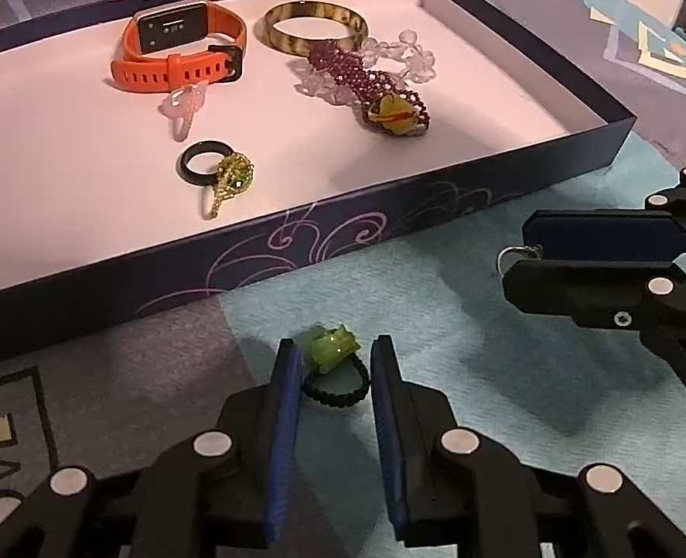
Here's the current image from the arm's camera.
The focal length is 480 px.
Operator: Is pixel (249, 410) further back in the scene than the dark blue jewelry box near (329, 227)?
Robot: no
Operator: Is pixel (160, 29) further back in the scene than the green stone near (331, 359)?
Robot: yes
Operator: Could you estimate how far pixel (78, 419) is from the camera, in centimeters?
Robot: That's 11.6 cm.
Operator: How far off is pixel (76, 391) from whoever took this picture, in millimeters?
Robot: I'd say 121 mm.
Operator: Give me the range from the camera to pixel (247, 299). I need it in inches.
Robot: 5.8 in, roughly.
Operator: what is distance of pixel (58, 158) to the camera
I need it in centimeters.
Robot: I'd estimate 16.9 cm.
